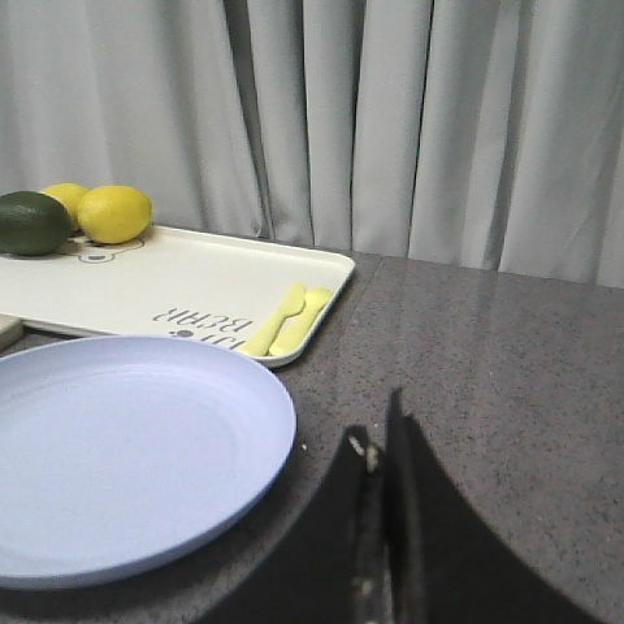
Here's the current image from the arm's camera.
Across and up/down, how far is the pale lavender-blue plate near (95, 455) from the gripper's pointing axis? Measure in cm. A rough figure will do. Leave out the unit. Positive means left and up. (+17, -16)
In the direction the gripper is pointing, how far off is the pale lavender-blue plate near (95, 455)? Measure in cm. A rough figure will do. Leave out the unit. 24
